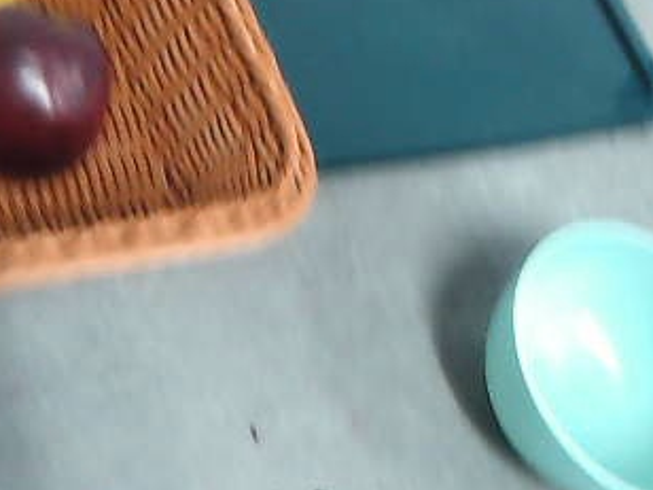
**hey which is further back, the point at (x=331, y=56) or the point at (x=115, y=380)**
The point at (x=331, y=56).

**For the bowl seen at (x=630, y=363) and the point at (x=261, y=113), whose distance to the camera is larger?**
The bowl seen at (x=630, y=363).

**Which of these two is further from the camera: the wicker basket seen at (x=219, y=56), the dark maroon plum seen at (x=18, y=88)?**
The wicker basket.

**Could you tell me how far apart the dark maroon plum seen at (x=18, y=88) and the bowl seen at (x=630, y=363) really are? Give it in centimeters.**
30.2 cm.

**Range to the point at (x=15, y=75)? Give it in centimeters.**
30.6 cm.

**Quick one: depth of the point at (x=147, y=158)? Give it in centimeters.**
38.6 cm.

